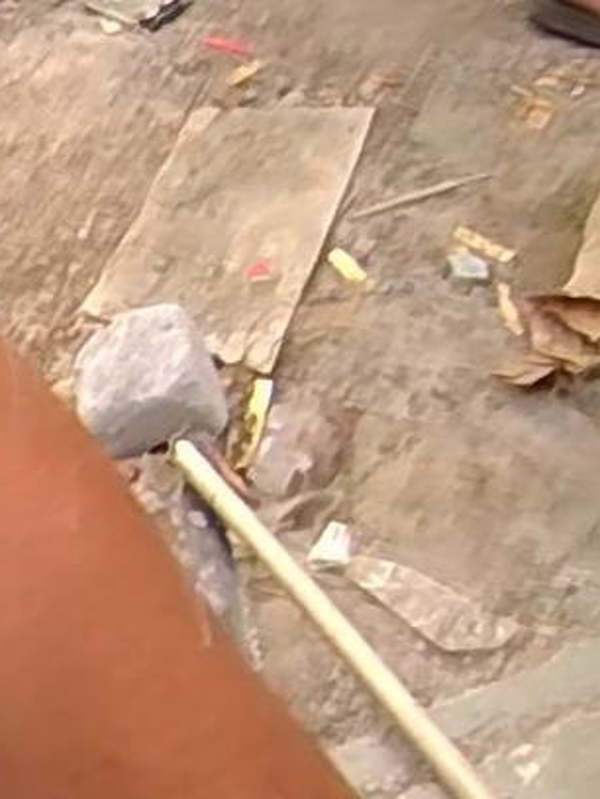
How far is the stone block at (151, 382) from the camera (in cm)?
97.9
